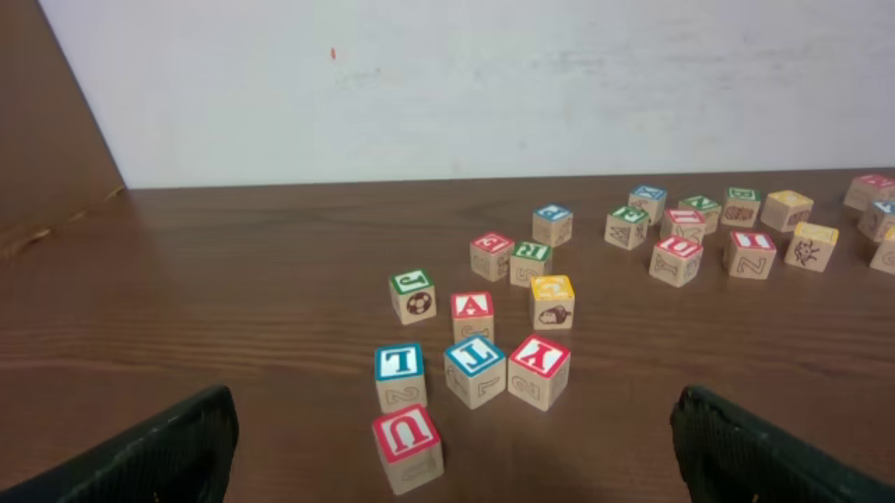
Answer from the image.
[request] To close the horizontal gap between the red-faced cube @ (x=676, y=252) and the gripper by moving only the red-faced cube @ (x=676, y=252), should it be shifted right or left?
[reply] left
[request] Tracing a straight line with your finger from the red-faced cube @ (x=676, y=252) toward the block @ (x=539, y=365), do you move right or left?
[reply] left
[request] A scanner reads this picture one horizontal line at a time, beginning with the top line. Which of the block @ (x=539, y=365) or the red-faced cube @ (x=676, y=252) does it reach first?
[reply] the red-faced cube
